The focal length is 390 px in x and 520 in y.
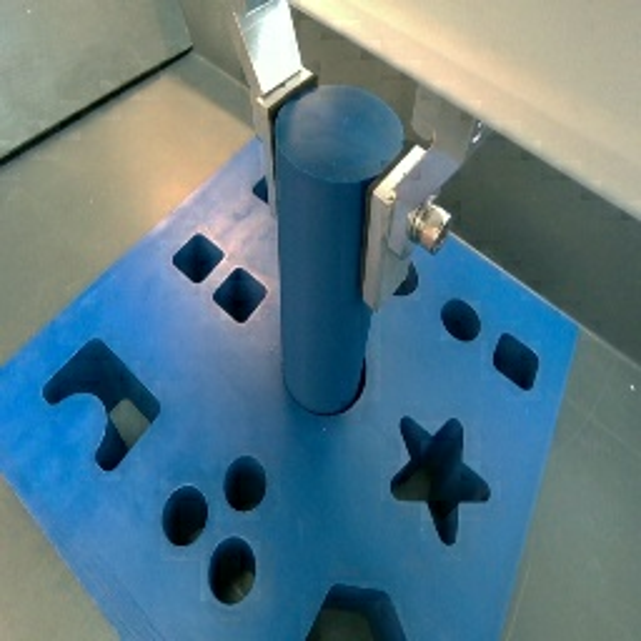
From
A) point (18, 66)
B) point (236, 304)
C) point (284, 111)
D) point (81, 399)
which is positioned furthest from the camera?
point (18, 66)

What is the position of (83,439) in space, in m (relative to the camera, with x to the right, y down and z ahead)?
(-0.102, 0.040, 0.172)

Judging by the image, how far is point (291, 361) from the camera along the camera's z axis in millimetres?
164

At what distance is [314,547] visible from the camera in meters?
0.160

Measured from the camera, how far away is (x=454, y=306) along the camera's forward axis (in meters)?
0.229

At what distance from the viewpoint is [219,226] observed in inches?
9.29

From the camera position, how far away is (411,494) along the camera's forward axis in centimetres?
22.3

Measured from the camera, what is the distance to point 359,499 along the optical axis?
170mm

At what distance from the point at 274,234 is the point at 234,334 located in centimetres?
5.9

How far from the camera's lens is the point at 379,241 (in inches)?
4.51

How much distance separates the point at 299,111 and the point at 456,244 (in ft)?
0.518

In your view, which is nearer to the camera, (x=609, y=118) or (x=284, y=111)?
(x=609, y=118)

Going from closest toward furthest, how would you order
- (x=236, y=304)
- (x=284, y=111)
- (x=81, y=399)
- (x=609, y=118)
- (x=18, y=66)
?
(x=609, y=118)
(x=284, y=111)
(x=81, y=399)
(x=236, y=304)
(x=18, y=66)

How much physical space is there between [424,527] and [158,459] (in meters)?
0.117

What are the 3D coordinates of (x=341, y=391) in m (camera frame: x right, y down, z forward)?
(0.012, 0.024, 0.172)

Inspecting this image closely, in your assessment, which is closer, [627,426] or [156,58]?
[627,426]

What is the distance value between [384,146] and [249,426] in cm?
11.3

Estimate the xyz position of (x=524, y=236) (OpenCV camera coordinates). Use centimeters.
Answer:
(15.9, -4.7, 29.1)

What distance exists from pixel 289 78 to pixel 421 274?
135 mm

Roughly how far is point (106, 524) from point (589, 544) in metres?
0.249

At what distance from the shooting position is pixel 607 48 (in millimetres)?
63

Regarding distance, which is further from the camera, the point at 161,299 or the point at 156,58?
the point at 156,58

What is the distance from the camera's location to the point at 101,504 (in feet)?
0.525
